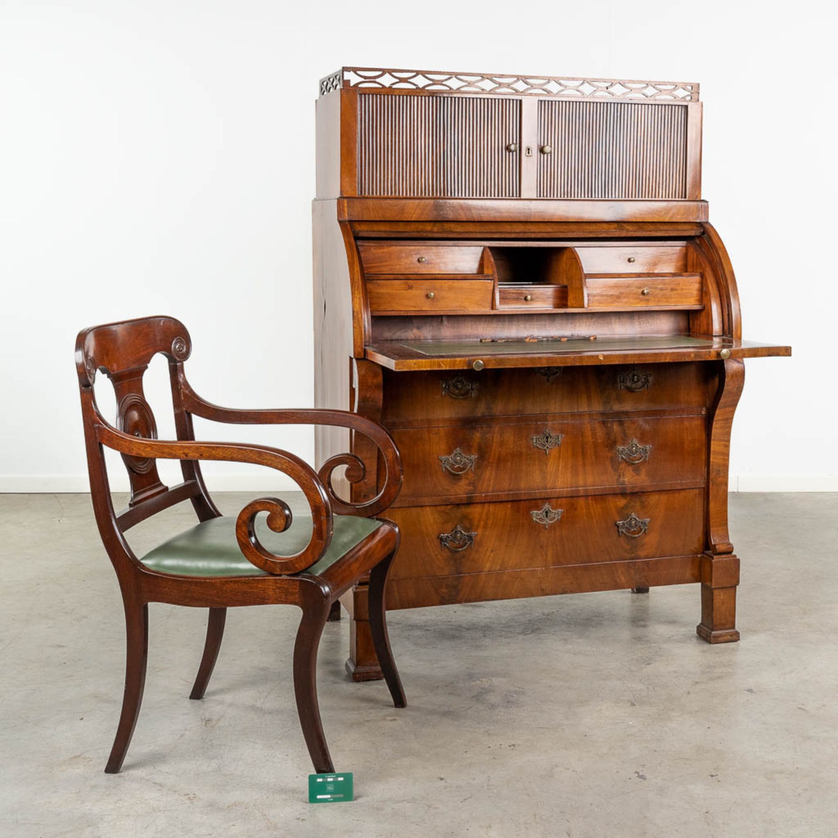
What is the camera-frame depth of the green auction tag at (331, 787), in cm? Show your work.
Edges: (308, 788), (353, 787)
True size across the view: about 10.2 cm
Size in the image = sqrt((353 - 308)^2 + (788 - 787)^2) = 45 px
Focal length: about 1060 px
Depth = focal length * true size / size in the image = 1060 * 10.2 / 45 = 240.3 cm
